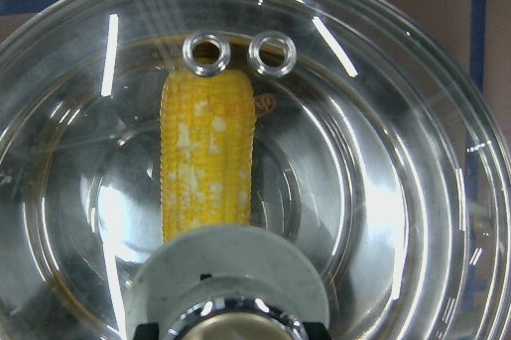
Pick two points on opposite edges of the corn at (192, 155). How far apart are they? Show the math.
True size: about 4.7 cm
Endpoints: (161, 155), (251, 155)
Size in pixels = 251 - 161 = 90 px
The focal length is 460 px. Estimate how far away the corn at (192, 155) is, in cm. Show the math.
Depth = focal length * true size / size in pixels = 460 * 4.7 / 90 = 24.0 cm
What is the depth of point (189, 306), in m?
0.140
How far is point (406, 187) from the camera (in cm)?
21.8
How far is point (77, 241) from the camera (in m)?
0.282
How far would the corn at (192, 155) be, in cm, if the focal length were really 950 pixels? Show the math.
Depth = focal length * true size / size in pixels = 950 * 4.7 / 90 = 49.6 cm
